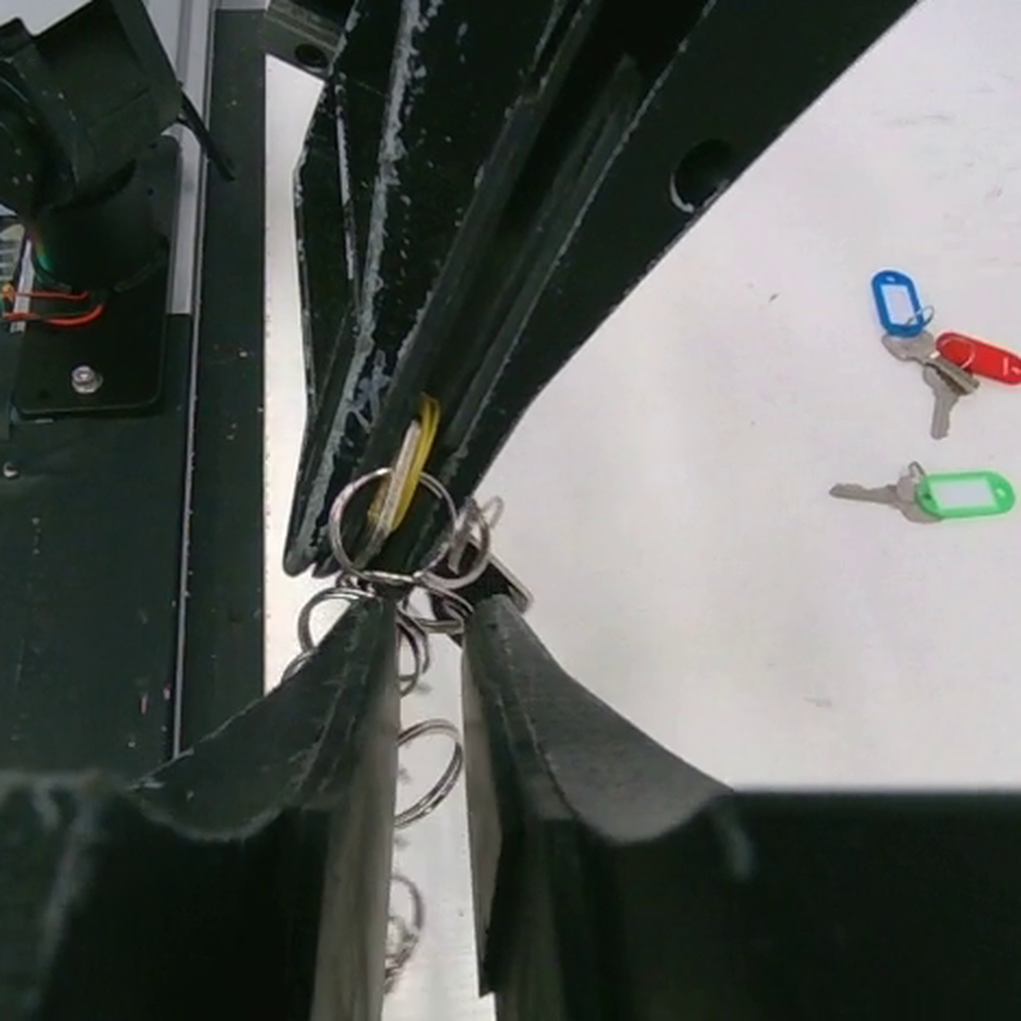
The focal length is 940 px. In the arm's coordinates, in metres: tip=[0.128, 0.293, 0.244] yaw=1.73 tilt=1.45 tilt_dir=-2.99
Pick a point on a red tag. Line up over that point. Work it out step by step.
Red tag: pixel (965, 351)
Where the gripper would land: (420, 894)
Offset right in the image ≈ 0.276 m
Offset up in the image ≈ 0.260 m
Image right, in the arm's axes = (cos(yaw), sin(yaw)) = (cos(1.73), sin(1.73)) = (-0.159, 0.987)
Image up, in the arm's axes = (-sin(yaw), cos(yaw)) = (-0.987, -0.159)
Move = offset right * image right + offset up * image up = 0.276 * (-0.159, 0.987) + 0.260 * (-0.987, -0.159) = (-0.301, 0.231) m
New position = tip + move = (0.128, 0.293) + (-0.301, 0.231) = (-0.173, 0.524) m
Length of the move = sqrt((-0.301)^2 + 0.231^2) = 0.379 m
Lined up already (within 0.02 m)? 0.379 >= 0.02, so no
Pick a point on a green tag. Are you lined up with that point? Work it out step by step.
Green tag: pixel (954, 493)
Where the gripper would land: (420, 894)
Offset right in the image ≈ 0.249 m
Offset up in the image ≈ 0.178 m
Image right, in the arm's axes = (cos(yaw), sin(yaw)) = (cos(1.73), sin(1.73)) = (-0.159, 0.987)
Image up, in the arm's axes = (-sin(yaw), cos(yaw)) = (-0.987, -0.159)
Move = offset right * image right + offset up * image up = 0.249 * (-0.159, 0.987) + 0.178 * (-0.987, -0.159) = (-0.215, 0.217) m
New position = tip + move = (0.128, 0.293) + (-0.215, 0.217) = (-0.087, 0.510) m
Length of the move = sqrt((-0.215)^2 + 0.217^2) = 0.305 m
Lined up (within 0.02 m)? 0.305 >= 0.02, so no
